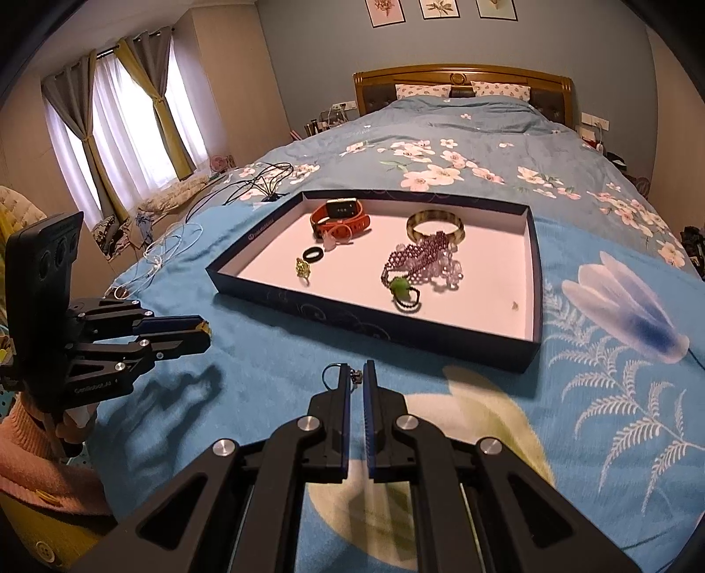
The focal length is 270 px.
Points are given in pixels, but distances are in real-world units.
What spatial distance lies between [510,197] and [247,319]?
51.8cm

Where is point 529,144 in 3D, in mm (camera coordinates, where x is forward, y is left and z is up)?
(799, -726, 669)

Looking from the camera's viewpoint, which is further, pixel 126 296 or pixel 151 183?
pixel 151 183

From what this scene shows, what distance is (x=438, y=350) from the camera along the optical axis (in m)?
0.167

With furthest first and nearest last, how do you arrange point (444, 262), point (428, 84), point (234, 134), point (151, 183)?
point (234, 134), point (151, 183), point (428, 84), point (444, 262)

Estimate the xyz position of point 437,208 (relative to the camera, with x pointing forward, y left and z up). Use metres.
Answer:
(0.285, -0.095, 0.110)

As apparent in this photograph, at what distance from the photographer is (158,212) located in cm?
165.0

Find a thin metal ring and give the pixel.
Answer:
(331,375)

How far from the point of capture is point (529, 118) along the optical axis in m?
1.085

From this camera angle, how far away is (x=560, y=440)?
4.22 inches

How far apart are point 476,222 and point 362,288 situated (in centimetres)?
15.4

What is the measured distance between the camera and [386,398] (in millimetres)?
90

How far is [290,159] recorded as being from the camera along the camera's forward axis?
1.057 metres

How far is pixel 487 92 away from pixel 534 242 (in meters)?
1.945

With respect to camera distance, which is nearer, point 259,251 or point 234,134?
point 259,251

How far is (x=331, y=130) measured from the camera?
1.364 meters

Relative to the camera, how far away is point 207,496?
0.043m

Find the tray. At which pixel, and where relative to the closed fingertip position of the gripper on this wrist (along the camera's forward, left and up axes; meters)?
(535, 282), offset (0.041, -0.134, 0.054)

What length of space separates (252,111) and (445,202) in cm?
278.3
